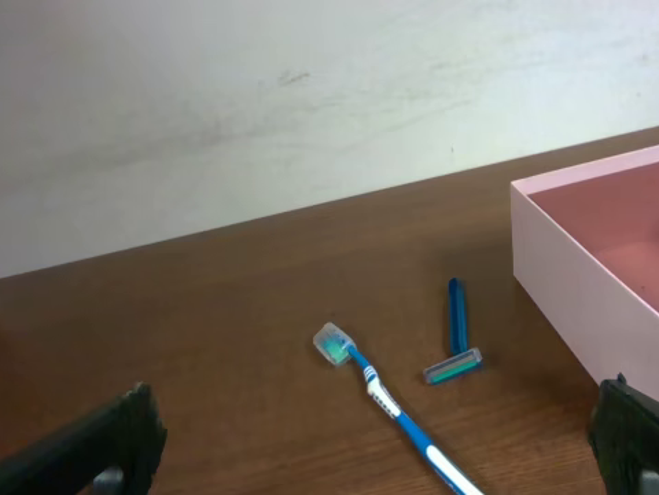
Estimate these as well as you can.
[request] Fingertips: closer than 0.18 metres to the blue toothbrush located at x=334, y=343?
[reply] no
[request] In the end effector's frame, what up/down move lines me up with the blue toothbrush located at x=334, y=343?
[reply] down: 0.151 metres
